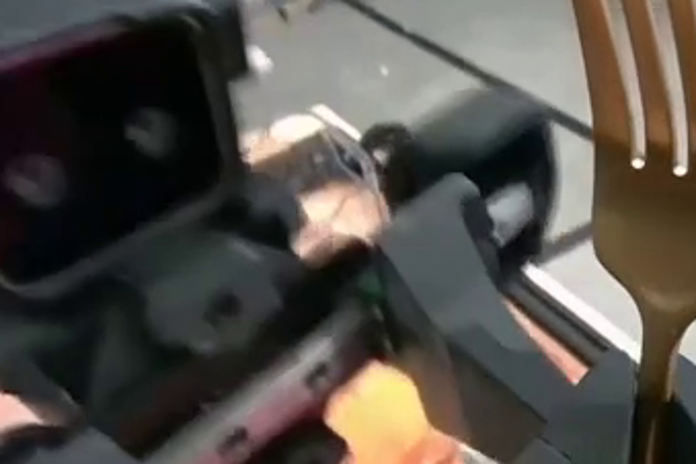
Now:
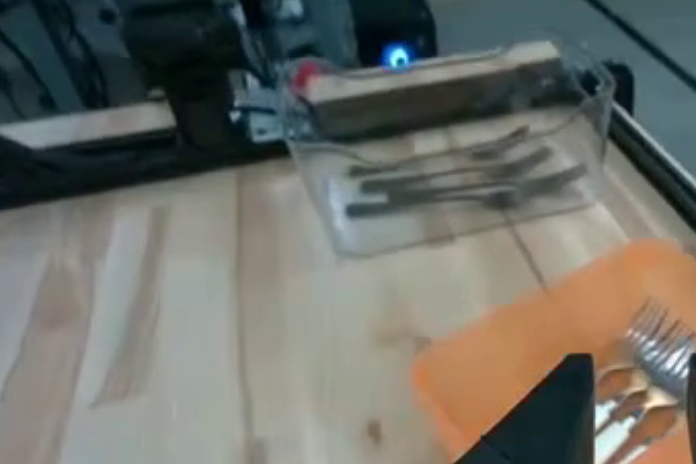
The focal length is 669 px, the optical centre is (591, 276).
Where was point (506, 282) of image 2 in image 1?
hidden
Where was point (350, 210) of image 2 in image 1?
hidden
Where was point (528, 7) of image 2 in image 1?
[317, 40]
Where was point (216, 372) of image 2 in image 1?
out of view
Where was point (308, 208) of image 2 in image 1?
hidden
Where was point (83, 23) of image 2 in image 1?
out of view
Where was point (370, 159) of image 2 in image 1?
hidden
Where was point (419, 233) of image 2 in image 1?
hidden
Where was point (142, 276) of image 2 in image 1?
out of view
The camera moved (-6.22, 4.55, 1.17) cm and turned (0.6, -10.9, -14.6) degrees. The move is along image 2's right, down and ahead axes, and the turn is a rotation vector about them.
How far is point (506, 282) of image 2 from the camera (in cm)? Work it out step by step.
In image 1: hidden, so can't triangulate
Depth ≈ 50.4 cm
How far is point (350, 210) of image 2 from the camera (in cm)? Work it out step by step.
In image 1: hidden, so can't triangulate
Depth ≈ 53.6 cm
